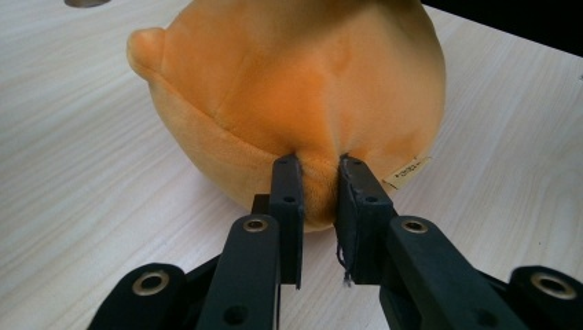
pixel (409, 139) distance from viewpoint:
4 in
pixel (413, 129) depth (from camera):
4 in
camera depth of pixel (308, 195):
4 in
estimated 3D distance, pixel (448, 157) to pixel (409, 139):
5 in
